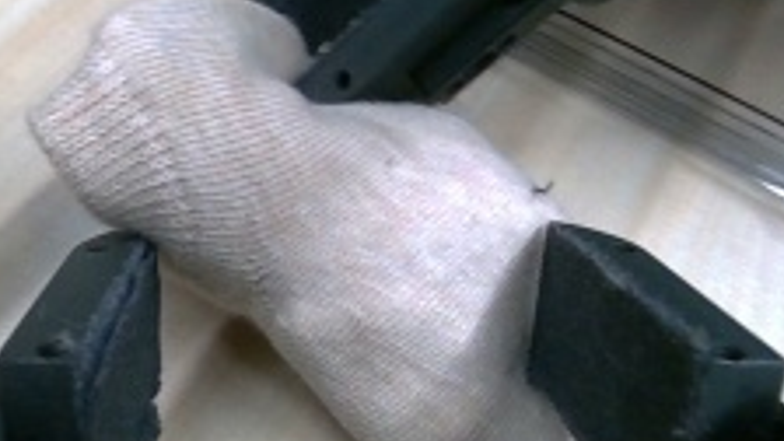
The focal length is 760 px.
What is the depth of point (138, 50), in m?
0.083
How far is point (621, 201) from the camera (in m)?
0.142
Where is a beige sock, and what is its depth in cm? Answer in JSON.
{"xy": [337, 264], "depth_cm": 9.5}
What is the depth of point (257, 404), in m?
0.118
